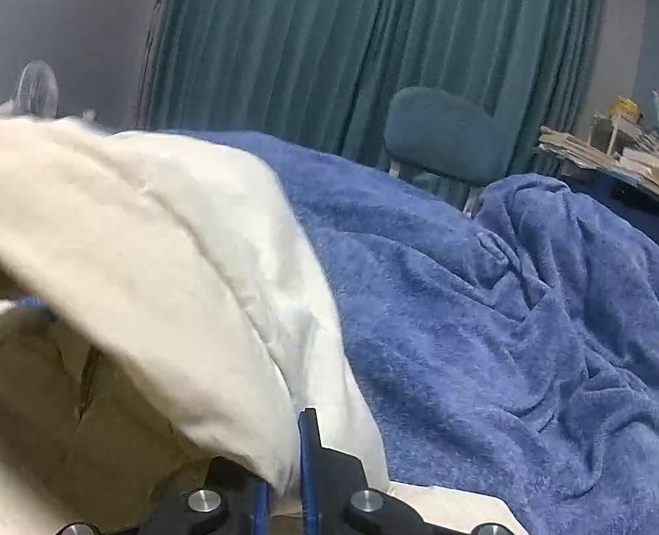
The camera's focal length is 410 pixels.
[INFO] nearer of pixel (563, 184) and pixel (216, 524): pixel (216, 524)
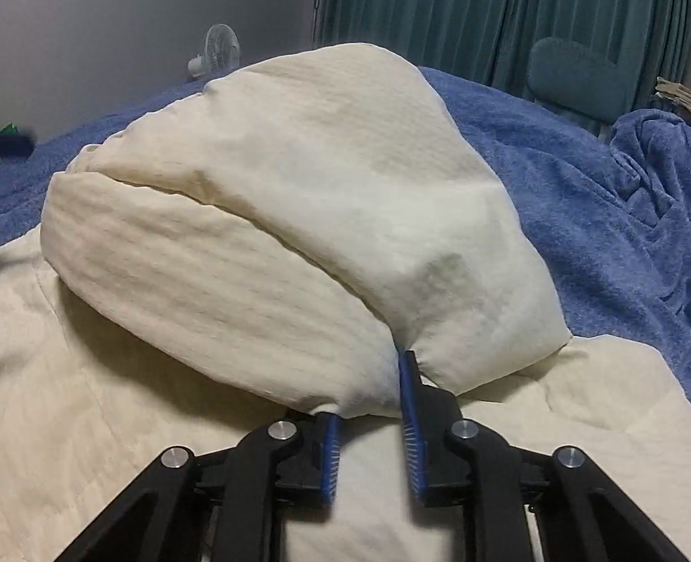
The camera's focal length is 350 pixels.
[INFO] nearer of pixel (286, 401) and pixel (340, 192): pixel (286, 401)
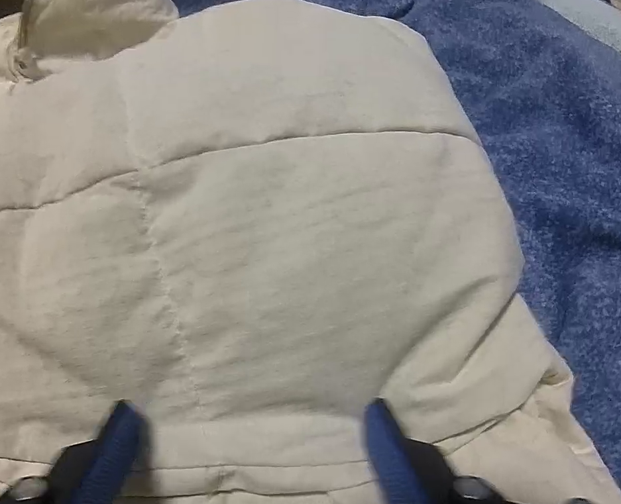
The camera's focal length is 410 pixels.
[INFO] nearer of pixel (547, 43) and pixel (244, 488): pixel (244, 488)
